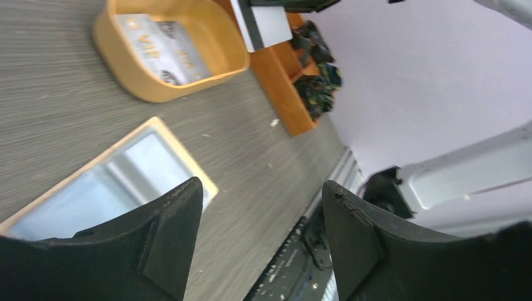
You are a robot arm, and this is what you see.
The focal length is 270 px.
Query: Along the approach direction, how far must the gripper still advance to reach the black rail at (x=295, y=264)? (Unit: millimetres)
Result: 41 mm or so.
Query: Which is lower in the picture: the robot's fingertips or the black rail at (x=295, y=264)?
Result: The black rail at (x=295, y=264) is lower in the picture.
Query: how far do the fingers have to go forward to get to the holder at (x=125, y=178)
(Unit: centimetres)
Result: Looks like 4.7 cm.
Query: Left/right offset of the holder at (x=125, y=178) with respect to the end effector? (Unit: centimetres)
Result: It comes to 11.5 cm to the left.
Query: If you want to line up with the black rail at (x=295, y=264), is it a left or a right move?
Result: I'm going with right.
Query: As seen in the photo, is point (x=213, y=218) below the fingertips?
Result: Yes.
